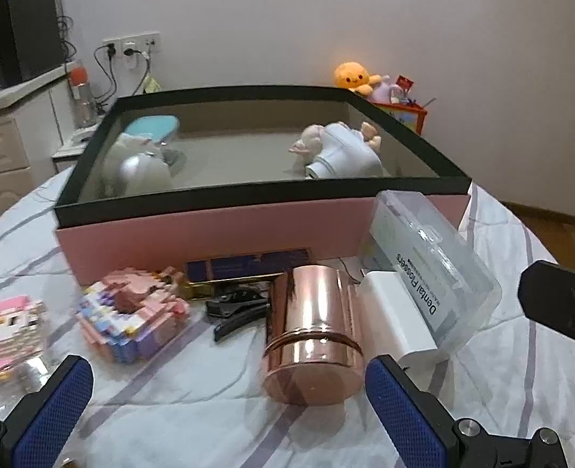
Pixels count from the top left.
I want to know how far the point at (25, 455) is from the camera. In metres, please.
0.044 m
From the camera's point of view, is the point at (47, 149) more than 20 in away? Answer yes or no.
yes
